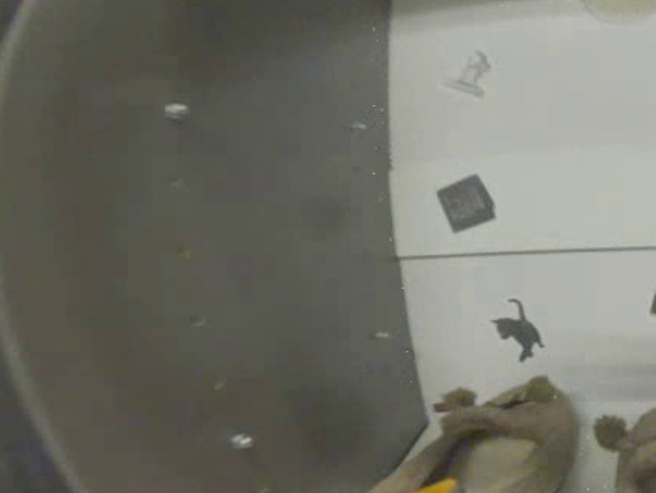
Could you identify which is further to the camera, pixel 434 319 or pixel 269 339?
pixel 434 319

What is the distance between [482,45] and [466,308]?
0.255 meters

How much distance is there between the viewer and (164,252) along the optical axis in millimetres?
220

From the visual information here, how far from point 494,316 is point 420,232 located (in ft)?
0.333

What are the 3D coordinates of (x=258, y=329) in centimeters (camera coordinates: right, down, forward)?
(-4.0, 4.8, 26.8)

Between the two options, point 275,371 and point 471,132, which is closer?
point 275,371

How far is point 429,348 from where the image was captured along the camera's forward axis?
0.427 metres

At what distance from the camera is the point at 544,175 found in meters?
0.355

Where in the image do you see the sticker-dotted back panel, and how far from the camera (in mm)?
(619, 121), 319 mm

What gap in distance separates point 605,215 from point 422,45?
234mm

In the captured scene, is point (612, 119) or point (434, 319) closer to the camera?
point (612, 119)

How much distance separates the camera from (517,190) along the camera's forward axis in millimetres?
367

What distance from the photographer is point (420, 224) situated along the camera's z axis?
0.414 metres

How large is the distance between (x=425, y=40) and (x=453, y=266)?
22.8 centimetres

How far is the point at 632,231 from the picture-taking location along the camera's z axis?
1.050 ft

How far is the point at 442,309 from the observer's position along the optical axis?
41.6 centimetres

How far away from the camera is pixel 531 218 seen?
36.3 cm

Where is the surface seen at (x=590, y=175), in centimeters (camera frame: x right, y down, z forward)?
(19.3, -6.6, 33.5)

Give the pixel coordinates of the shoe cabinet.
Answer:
[202,244]
